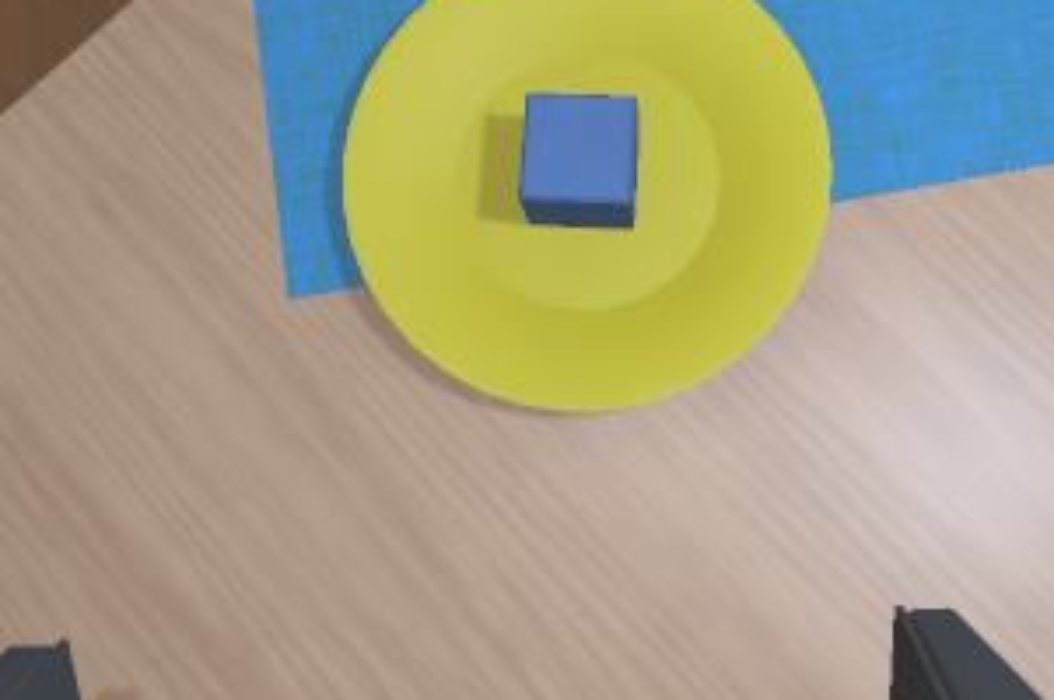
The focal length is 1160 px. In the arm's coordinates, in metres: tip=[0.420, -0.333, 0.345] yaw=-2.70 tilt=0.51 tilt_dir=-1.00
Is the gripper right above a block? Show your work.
Block: at (579, 159)
Where the gripper would land: (615, 561)
Gap right in the picture ≈ -0.004 m
Gap up in the picture ≈ 0.122 m
Picture right, in the arm's axes = (cos(yaw), sin(yaw)) = (cos(-2.70), sin(-2.70)) = (-0.904, -0.427)
Picture up, in the arm's axes = (-sin(yaw), cos(yaw)) = (0.427, -0.904)
Move = gap right × picture right + gap up × picture up = -0.004 × (-0.904, -0.427) + 0.122 × (0.427, -0.904) = (0.056, -0.109) m
Goal = tip + move = (0.420, -0.333) + (0.056, -0.109) = (0.476, -0.442) m
Length of the move = √(0.056² + (-0.109)²) = 0.123 m
Lined up (within 0.02 m)? 0.123 ≥ 0.02, so no
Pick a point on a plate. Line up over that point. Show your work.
Plate: at (695, 176)
Where the gripper would land: (615, 561)
Gap right in the picture ≈ 0.033 m
Gap up in the picture ≈ 0.125 m
Picture right, in the arm's axes = (cos(yaw), sin(yaw)) = (cos(-2.70), sin(-2.70)) = (-0.904, -0.427)
Picture up, in the arm's axes = (-sin(yaw), cos(yaw)) = (0.427, -0.904)
Move = gap right × picture right + gap up × picture up = 0.033 × (-0.904, -0.427) + 0.125 × (0.427, -0.904) = (0.024, -0.127) m
Goal = tip + move = (0.420, -0.333) + (0.024, -0.127) = (0.444, -0.460) m
Length of the move = √(0.024² + (-0.127)²) = 0.129 m
Already lined up (within 0.02 m)? 0.129 ≥ 0.02, so no
